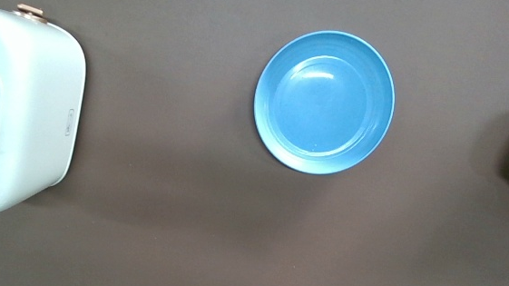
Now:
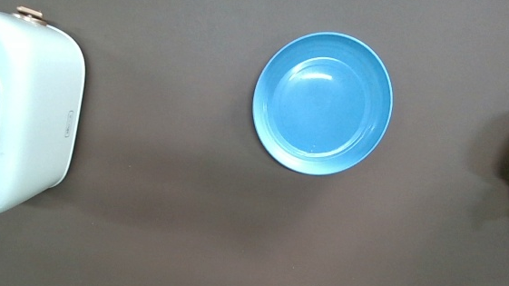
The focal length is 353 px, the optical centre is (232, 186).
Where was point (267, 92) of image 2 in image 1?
[268, 90]
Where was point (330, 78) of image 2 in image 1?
[332, 77]
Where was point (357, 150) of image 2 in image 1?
[359, 149]
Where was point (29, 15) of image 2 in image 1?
[29, 13]
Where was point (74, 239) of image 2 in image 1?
[75, 238]
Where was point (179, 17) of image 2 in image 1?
[180, 15]
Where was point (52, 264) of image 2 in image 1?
[52, 263]
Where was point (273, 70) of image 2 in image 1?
[275, 68]
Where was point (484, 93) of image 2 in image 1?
[486, 93]
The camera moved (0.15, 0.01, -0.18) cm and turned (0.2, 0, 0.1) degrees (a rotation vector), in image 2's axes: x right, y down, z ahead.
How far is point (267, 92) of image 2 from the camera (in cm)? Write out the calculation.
Match in image 1: (268, 90)
Lens distortion: small
Without the rotation = (268, 90) rotated by (-0.2, 0, -0.1) degrees = (268, 91)
Shift in x = 268 - 267 = 1 px, too small to triangulate
Depth by eye ≈ 50.3 cm
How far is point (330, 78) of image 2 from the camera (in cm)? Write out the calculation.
Match in image 1: (332, 77)
Lens distortion: small
Without the rotation = (332, 77) rotated by (-0.2, 0, -0.1) degrees = (332, 78)
Shift in x = 332 - 330 = 2 px, too small to triangulate
Depth by eye ≈ 50.6 cm
